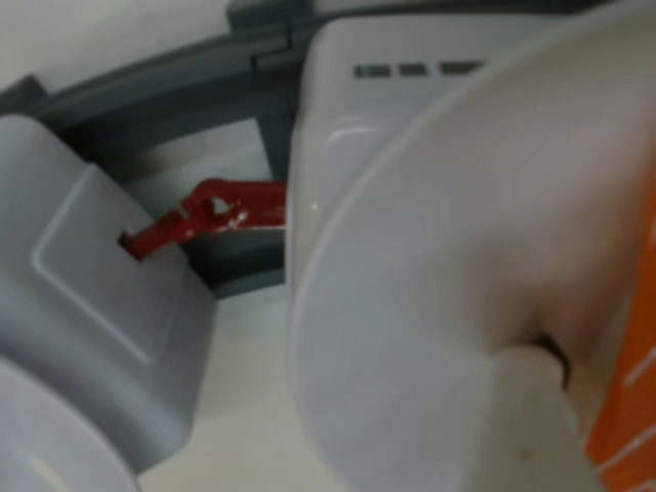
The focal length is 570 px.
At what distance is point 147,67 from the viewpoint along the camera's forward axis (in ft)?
0.44

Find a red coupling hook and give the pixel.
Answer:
[205, 215]

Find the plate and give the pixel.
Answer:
(431, 256)

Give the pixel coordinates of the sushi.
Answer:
(624, 409)
